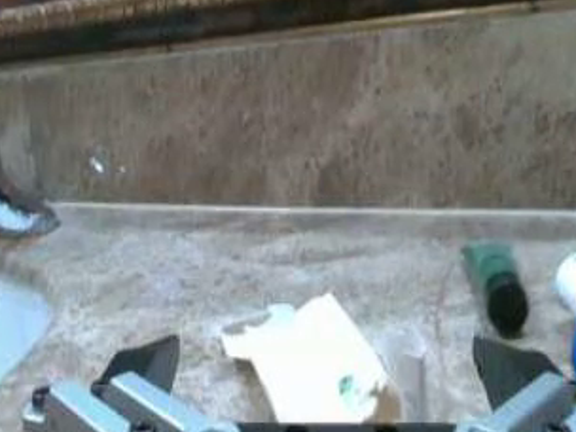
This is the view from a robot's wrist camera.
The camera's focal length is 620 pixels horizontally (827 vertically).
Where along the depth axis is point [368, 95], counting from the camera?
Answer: About 54.4 centimeters.
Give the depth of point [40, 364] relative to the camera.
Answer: About 42.1 centimeters.
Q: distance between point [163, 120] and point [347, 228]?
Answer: About 22.3 centimeters.
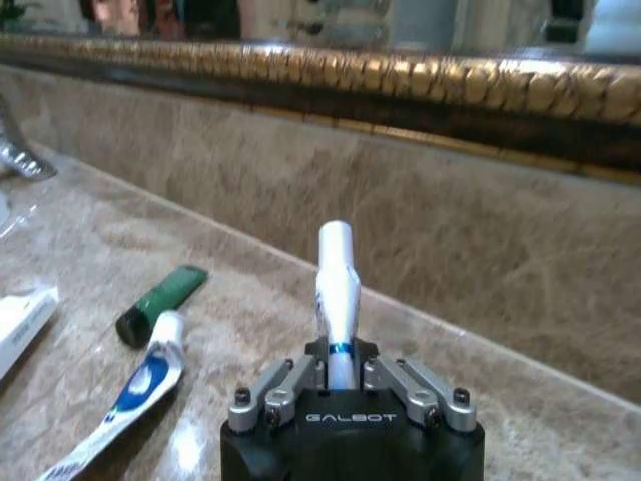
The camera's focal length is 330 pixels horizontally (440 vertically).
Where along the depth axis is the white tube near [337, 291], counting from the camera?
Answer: About 21.5 centimeters.
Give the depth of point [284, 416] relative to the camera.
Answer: About 12.8 centimeters.
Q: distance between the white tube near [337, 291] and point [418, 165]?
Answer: About 12.0 centimeters.
